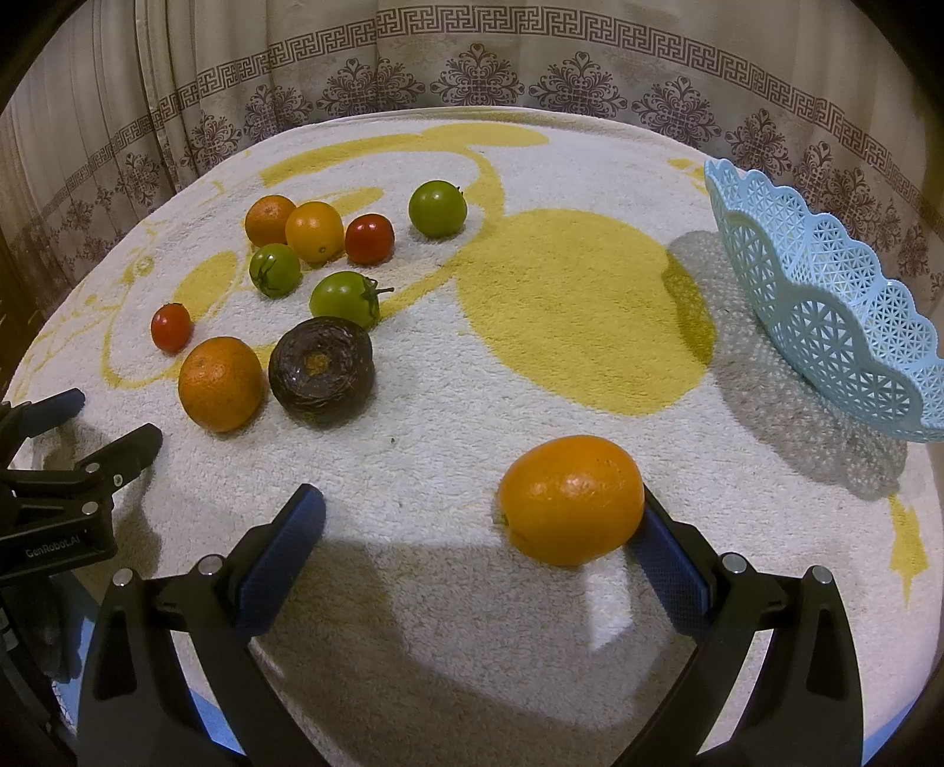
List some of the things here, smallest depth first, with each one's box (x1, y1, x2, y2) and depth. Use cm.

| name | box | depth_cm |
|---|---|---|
| orange tomato | [499, 435, 644, 566] | 8.3 |
| green tomato | [309, 271, 394, 329] | 14.2 |
| red cherry tomato | [150, 303, 193, 354] | 14.6 |
| green tomato | [250, 243, 301, 298] | 16.2 |
| white yellow tablecloth | [10, 109, 944, 767] | 17.5 |
| orange tomato | [285, 201, 345, 267] | 17.6 |
| red cherry tomato | [345, 214, 394, 266] | 17.6 |
| green tomato | [409, 180, 467, 239] | 18.4 |

